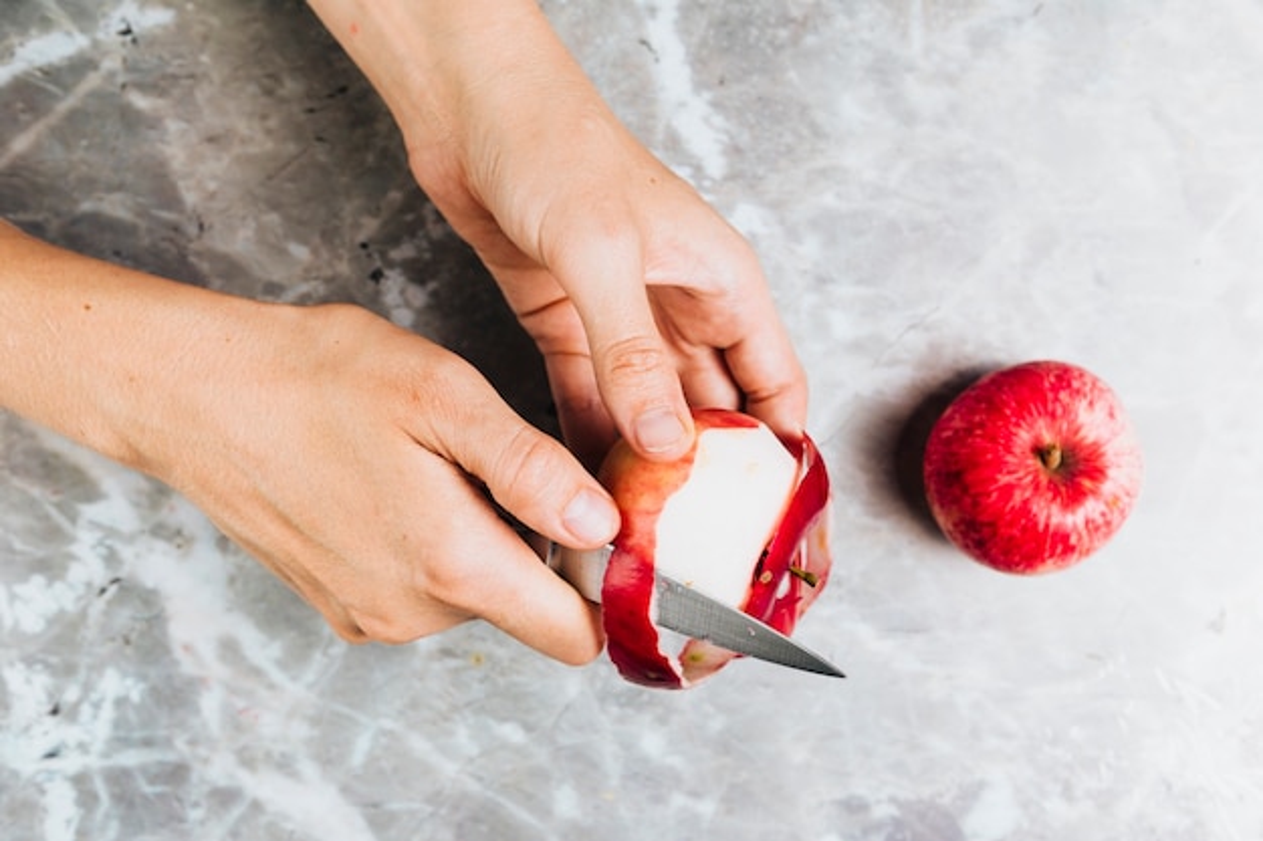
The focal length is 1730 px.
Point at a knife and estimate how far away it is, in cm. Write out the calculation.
Position in the image: (686, 612)
Opposite edges: (529, 539), (844, 676)
Apparent span = √((844 - 529)² + (676 - 539)²) = 344 px
True span ≈ 10.8 cm
Distance = focal length · true span / apparent span = 1730 · 10.8 / 344 = 54.3 cm
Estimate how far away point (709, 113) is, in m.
0.646
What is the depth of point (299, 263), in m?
0.637
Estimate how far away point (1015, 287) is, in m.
0.653
